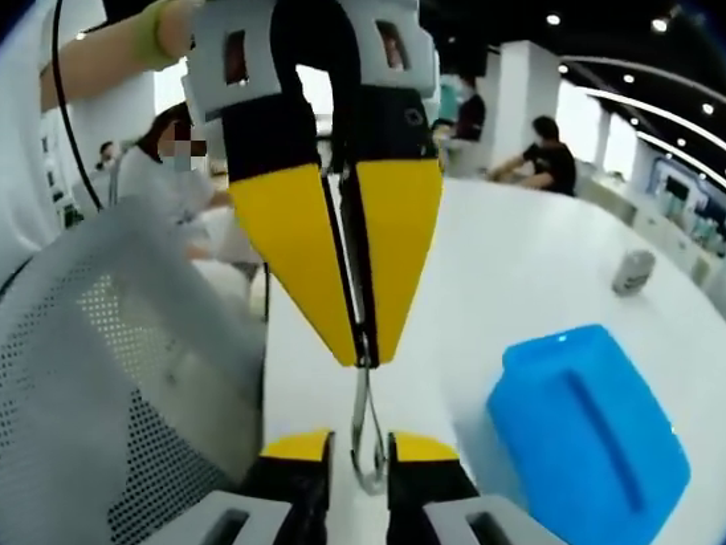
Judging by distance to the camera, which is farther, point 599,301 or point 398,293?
point 599,301

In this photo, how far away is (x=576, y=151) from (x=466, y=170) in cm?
327.4

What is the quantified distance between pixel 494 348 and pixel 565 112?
4.99m

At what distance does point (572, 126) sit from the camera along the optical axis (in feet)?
10.52

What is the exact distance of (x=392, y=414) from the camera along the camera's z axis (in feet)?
0.56

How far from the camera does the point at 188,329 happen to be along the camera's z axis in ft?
0.52

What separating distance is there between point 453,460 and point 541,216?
0.64 meters

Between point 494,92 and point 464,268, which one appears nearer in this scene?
point 464,268

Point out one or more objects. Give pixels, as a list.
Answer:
- tweezers (361,419)

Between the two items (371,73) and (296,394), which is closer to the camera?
(371,73)

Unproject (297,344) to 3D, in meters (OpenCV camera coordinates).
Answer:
(-0.054, 0.058, 0.221)

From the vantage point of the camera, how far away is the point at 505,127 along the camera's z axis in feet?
10.48

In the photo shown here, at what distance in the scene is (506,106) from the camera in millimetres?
3040

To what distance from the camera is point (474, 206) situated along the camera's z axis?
539 millimetres

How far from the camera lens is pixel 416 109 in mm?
62

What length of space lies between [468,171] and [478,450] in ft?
7.90

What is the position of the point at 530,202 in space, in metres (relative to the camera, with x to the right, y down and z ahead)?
(0.444, -0.194, 0.639)

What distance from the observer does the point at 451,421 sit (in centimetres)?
16.7
